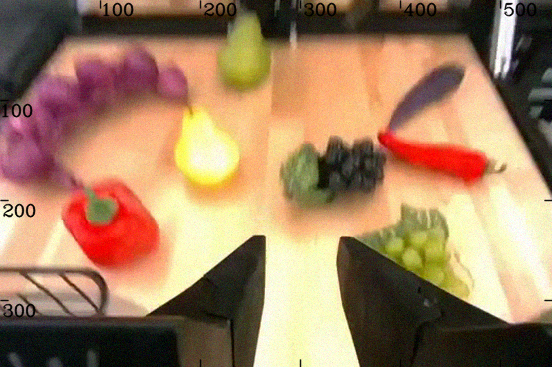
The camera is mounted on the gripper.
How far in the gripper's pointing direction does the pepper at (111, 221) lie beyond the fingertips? Along where the gripper points, the separation between its tips and the pepper at (111, 221) is 18.7 centimetres.
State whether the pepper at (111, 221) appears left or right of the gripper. To grasp the pepper at (111, 221), the jaws have to slide left.
